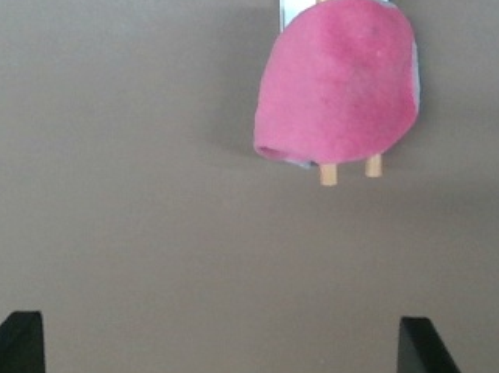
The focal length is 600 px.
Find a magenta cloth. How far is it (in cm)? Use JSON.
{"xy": [339, 94], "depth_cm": 49.2}
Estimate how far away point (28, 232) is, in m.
0.660
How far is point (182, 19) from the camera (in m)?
0.616
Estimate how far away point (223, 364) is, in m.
0.673
